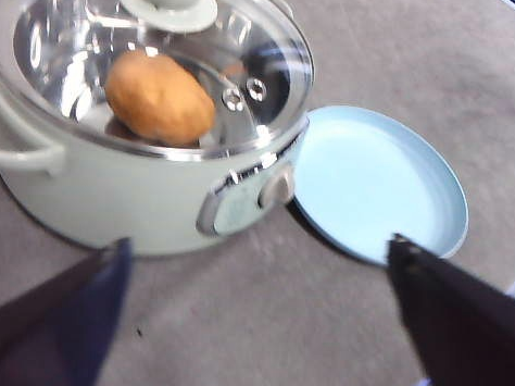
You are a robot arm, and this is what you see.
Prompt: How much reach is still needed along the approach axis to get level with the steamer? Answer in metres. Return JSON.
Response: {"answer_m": 0.173}

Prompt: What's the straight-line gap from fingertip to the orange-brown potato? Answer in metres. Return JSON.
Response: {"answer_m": 0.267}

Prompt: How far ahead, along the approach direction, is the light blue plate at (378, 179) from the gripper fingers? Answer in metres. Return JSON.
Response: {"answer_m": 0.368}

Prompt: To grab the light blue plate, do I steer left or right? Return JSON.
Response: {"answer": "right"}

